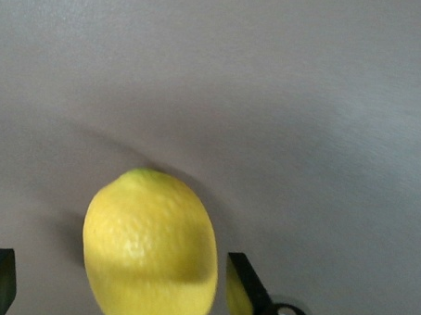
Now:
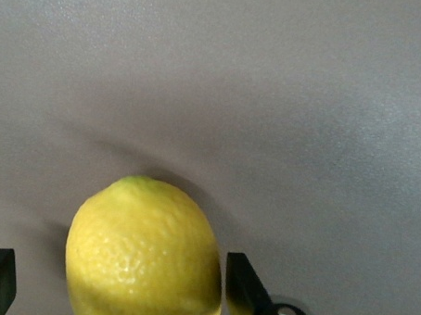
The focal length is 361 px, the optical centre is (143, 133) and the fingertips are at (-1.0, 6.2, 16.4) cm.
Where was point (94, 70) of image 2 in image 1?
[100, 79]
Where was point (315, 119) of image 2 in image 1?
[293, 116]
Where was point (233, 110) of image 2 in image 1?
[222, 111]
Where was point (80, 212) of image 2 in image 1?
[94, 200]
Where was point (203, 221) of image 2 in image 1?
[199, 206]
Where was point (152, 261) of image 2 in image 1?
[157, 237]
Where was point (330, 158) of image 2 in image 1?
[307, 150]
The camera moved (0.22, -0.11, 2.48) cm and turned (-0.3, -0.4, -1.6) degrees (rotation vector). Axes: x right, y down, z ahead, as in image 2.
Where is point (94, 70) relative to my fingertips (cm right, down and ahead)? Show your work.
Same point in image 1: (100, 79)
Lens distortion: small, but the shift is too small to rely on once the turn is undone
Depth by eye ≈ 16.0 cm
Right of the camera = (x - centre x) * depth / focal length = (94 - 143) * 16.0 / 361 = -2.2 cm
Down from the camera = (y - centre y) * depth / focal length = (70 - 133) * 16.0 / 361 = -2.8 cm
From the fingertips = (right, down, depth) - fingertips = (-2.2, -2.8, 16.0) - (-1.0, 6.2, 16.4) = (-1.2, -9.0, -0.4) cm
Between the fingers? no
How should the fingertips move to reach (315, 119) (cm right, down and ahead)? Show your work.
Same point in image 1: (293, 116)
Lens distortion: small
Without the rotation = (293, 116) rotated by (0.3, 0.4, 1.6) degrees = (296, 118)
Parallax in x = 296 - 315 = -19 px
Pixels from centre = 296 - 143 = 153 px
Depth = (focal length * move right - pixels from centre * move ahead) / parallax = (361 * 0.22 - 153 * 2.48) / (-19) = (79.42 - 379.44) / (-19) = -300.02 / (-19) = 15.8 cm
Right of the camera = (x - centre x) * depth / focal length = (315 - 143) * 15.8 / 361 = 7.5 cm
Down from the camera = (y - centre y) * depth / focal length = (119 - 133) * 15.8 / 361 = -0.6 cm
From the fingertips = (right, down, depth) - fingertips = (7.5, -0.6, 15.8) - (-1.0, 6.2, 16.4) = (8.5, -6.8, -0.6) cm
Between the fingers? no
